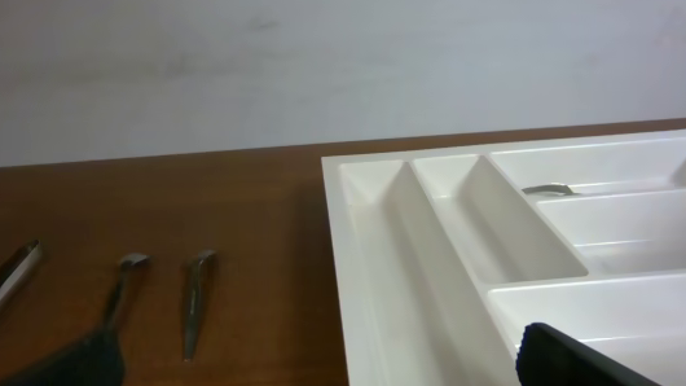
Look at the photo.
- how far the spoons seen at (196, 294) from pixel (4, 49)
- About 17.5 inches, straight-line.
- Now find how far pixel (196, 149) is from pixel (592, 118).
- approx 23.2 inches
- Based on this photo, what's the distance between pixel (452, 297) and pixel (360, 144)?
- Straight line: 13.3 inches.
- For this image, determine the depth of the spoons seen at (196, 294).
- About 13.6 inches from the camera.
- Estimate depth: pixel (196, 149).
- That's 23.7 inches.
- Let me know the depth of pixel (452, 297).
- It's 12.5 inches away.
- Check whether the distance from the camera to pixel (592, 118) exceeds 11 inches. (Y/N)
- Y
